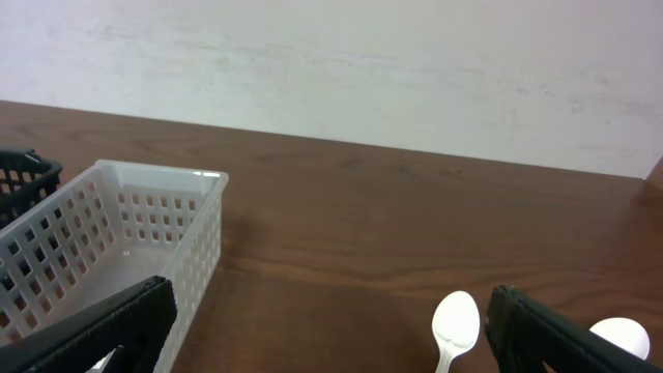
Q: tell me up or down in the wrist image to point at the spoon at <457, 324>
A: down
